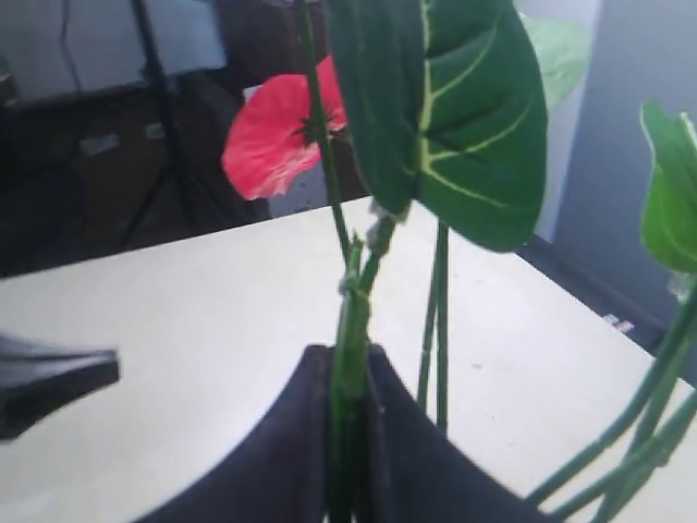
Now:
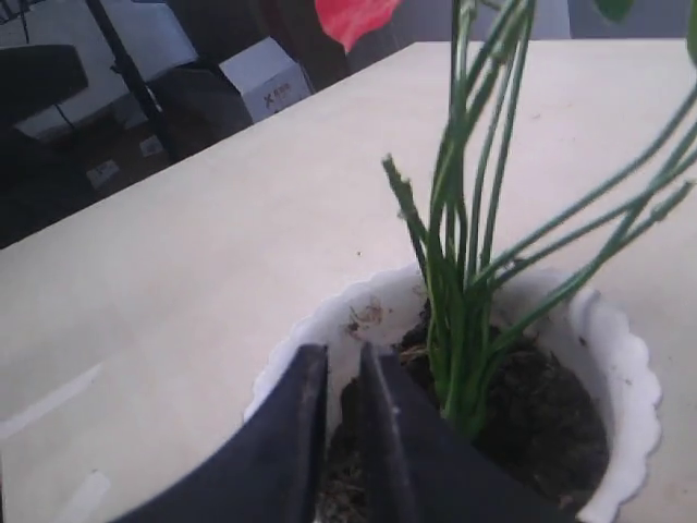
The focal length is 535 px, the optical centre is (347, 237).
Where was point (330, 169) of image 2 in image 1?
[308, 332]
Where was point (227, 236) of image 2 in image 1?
[201, 379]
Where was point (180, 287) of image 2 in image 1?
[147, 428]
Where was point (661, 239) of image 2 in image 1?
out of view
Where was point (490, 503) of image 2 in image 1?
on the gripper
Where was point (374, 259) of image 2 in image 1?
hidden
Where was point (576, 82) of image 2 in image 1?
[531, 332]
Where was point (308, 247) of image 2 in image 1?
hidden
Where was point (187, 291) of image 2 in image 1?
[152, 438]
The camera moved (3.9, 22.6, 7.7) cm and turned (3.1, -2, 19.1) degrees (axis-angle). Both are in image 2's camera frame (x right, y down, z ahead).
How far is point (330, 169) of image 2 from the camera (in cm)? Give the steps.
Match in image 1: (308, 332)
Lens distortion: small
Corrected for the turn = (308, 332) rotated by (-3.1, 2, -19.1) degrees = (364, 366)
Parallax in y = 366 - 169 = 197 px
Pixels from centre = 366 - 237 = 129 px
Depth = (focal length * move down - pixels from centre * move ahead) / parallax = (535 * 22.6 - 129 * 7.7) / 197 = (12091 - 993.3) / 197 = 11097.7 / 197 = 56.3 cm
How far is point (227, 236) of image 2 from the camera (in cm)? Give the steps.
Match in image 1: (201, 379)
Lens distortion: small
Corrected for the turn = (201, 379) rotated by (-3.1, 2, -19.1) degrees = (278, 446)
Parallax in y = 446 - 236 = 210 px
Pixels from centre = 446 - 237 = 209 px
Depth = (focal length * move down - pixels from centre * move ahead) / parallax = (535 * 22.6 - 209 * 7.7) / 210 = (12091 - 1609.3) / 210 = 10481.7 / 210 = 49.9 cm
